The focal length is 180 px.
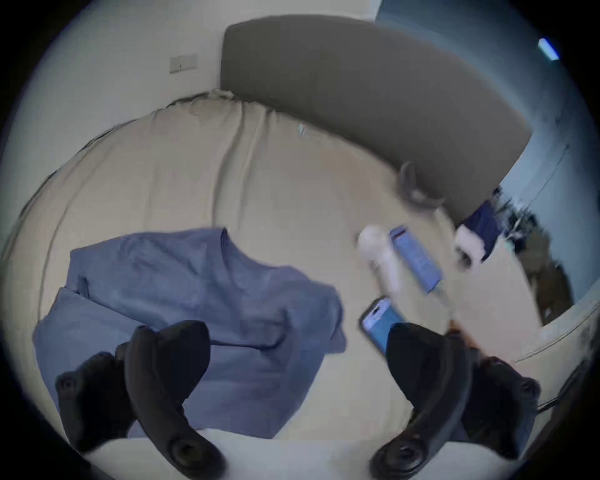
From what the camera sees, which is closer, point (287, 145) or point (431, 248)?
point (431, 248)

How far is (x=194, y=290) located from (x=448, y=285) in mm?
540

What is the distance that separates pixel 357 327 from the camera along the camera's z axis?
247 millimetres

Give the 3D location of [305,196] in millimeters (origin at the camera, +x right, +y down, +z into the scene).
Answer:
(10, -90, 355)

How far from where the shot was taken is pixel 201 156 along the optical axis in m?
0.357

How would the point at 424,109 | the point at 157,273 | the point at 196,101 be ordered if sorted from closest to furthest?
the point at 157,273, the point at 424,109, the point at 196,101

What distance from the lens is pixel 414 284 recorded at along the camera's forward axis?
12.73 inches

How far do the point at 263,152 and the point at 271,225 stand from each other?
0.774 feet

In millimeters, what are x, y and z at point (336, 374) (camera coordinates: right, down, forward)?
(50, 187, 199)

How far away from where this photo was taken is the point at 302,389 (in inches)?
6.87

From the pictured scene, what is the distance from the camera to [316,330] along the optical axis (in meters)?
0.220

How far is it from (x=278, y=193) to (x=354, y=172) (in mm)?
256

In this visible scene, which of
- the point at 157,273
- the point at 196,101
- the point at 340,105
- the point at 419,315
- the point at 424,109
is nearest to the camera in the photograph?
the point at 157,273

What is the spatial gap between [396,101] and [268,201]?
1.658 ft

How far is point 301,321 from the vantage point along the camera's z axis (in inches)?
8.52

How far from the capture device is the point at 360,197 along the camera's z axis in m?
0.407

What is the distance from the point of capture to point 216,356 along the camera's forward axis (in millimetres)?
169

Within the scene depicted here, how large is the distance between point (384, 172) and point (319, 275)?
0.450m

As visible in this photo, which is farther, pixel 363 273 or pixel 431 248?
pixel 431 248

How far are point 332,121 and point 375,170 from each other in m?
0.253

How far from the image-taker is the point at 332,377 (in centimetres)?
19.6

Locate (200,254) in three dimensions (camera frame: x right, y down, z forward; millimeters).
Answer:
(-140, 20, 223)

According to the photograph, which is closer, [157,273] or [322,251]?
[157,273]
